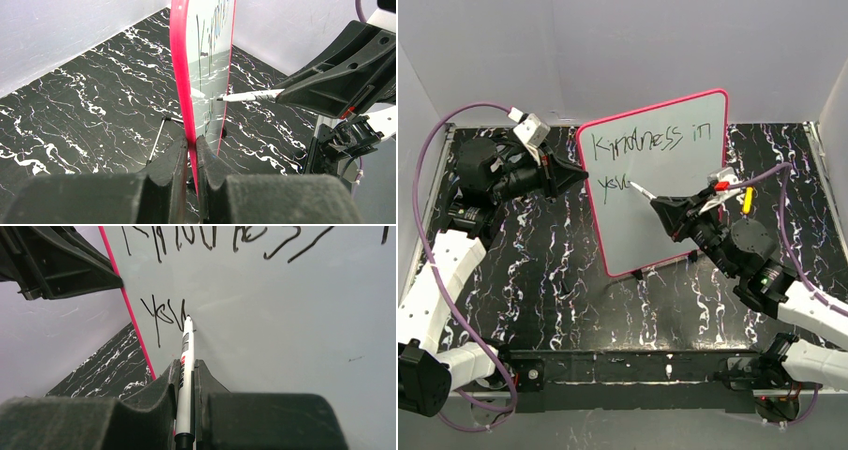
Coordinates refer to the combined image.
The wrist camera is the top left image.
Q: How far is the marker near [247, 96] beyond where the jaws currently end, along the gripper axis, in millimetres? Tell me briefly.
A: Looking down the gripper's axis, the fingertips are behind the marker near [247, 96] by 76 mm.
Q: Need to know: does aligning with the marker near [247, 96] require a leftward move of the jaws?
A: No
